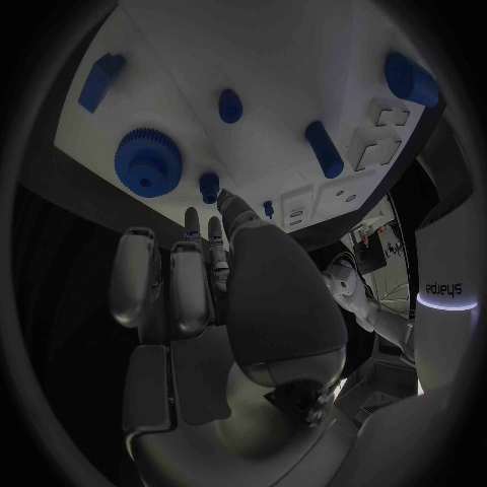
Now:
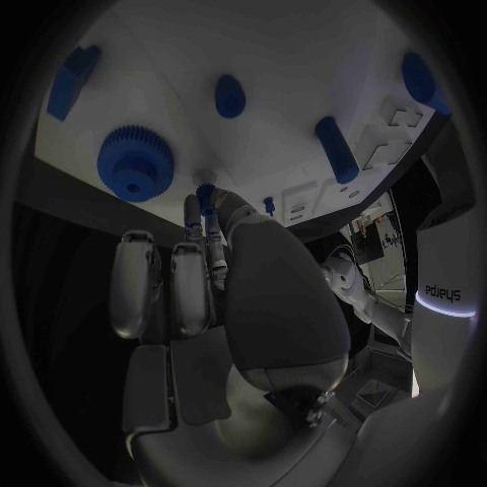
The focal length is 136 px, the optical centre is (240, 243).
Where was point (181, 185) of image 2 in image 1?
[187, 185]
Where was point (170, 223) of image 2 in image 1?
[175, 224]
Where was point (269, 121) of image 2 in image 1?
[264, 127]
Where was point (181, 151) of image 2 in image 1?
[188, 153]
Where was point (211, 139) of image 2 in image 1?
[215, 142]
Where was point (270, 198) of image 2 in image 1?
[269, 202]
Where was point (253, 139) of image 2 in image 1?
[250, 143]
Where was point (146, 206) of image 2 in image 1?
[155, 204]
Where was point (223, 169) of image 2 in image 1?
[225, 172]
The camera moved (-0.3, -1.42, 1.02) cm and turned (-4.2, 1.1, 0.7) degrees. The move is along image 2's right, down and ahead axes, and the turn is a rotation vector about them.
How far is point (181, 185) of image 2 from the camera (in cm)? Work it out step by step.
Match in image 1: (187, 185)
Lens distortion: too large to triangulate
Depth ≈ 12.6 cm
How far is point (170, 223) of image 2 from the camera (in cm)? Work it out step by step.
Match in image 1: (175, 224)
Lens distortion: too large to triangulate
Depth ≈ 19.4 cm
